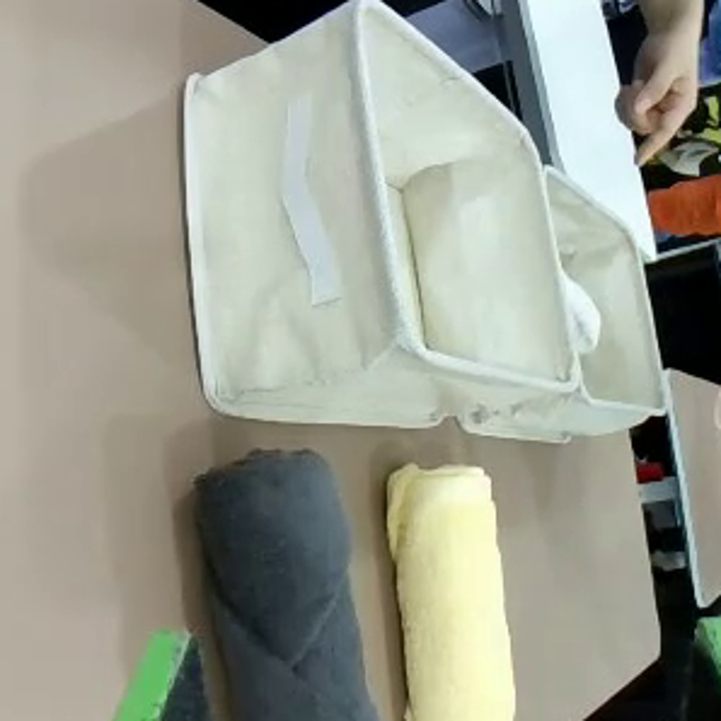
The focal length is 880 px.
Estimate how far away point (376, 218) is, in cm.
43.5
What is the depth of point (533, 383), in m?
0.563
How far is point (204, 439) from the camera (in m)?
0.476
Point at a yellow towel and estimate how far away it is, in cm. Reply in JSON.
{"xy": [441, 521], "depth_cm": 59.5}
